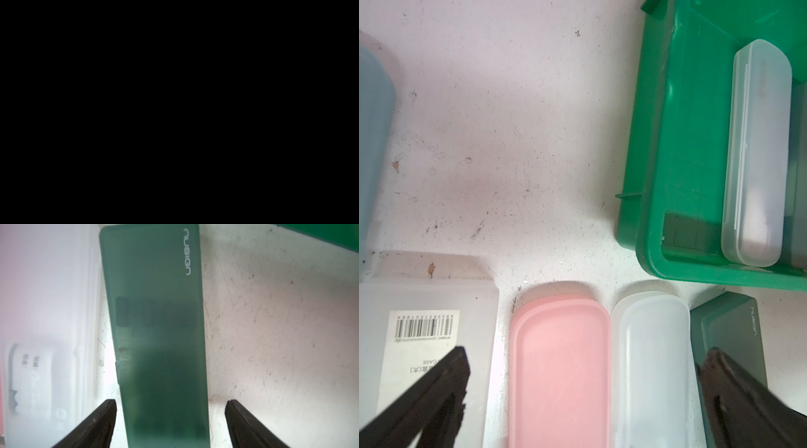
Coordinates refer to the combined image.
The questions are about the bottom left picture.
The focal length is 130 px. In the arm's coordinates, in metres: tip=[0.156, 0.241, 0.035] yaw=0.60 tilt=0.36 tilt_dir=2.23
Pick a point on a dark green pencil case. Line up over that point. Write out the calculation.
Dark green pencil case: pixel (155, 320)
Spot straight below the gripper: (176, 402)
Error right in the image ≈ -0.016 m
Error up in the image ≈ 0.061 m
Image right, in the arm's axes = (cos(yaw), sin(yaw)) = (cos(0.60), sin(0.60)) = (0.825, 0.565)
Image up, in the arm's axes = (-sin(yaw), cos(yaw)) = (-0.565, 0.825)
Move = error right · image right + error up · image up = -0.016 · (0.825, 0.565) + 0.061 · (-0.565, 0.825) = (-0.048, 0.041) m
Goal = tip + move = (0.156, 0.241) + (-0.048, 0.041) = (0.108, 0.282) m
Length of the move = √((-0.048)² + 0.041²) = 0.063 m
Already lined up (within 0.02 m)? 0.063 ≥ 0.02, so no
